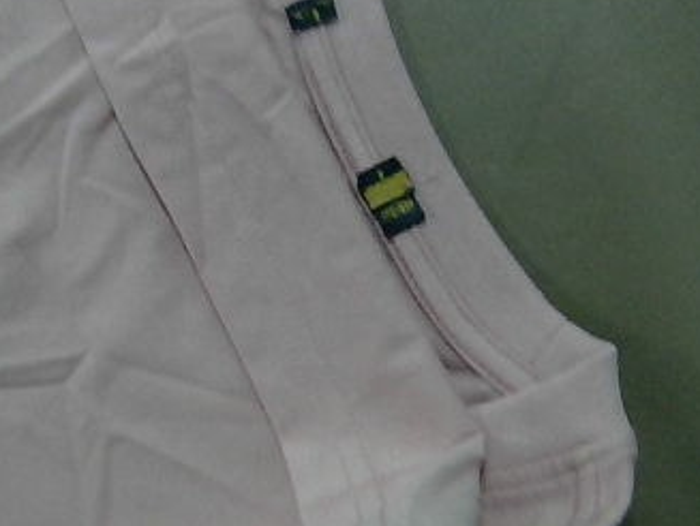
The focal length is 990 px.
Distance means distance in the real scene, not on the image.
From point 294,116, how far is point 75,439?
102 millimetres

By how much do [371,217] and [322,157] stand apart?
0.02m

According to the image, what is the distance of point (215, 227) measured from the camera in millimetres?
252

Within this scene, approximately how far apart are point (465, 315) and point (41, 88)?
0.411ft

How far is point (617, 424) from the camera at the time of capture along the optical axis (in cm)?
23.7

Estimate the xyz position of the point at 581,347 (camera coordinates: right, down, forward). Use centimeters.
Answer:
(5.4, 2.0, 24.1)

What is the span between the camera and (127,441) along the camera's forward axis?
0.25 metres

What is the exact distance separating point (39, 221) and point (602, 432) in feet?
0.49

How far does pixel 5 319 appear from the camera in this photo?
257 mm

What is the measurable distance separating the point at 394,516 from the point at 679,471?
0.07m

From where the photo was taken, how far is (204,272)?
252 millimetres

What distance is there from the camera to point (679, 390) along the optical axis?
0.798 feet

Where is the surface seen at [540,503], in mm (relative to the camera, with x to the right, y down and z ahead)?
(45, 57, 242)

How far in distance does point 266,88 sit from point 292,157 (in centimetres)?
1.9

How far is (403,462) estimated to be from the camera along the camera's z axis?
0.24 meters

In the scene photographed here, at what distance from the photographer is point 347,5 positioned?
0.25m

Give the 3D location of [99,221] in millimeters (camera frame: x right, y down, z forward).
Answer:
(-66, -11, 256)

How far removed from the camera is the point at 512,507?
0.796ft
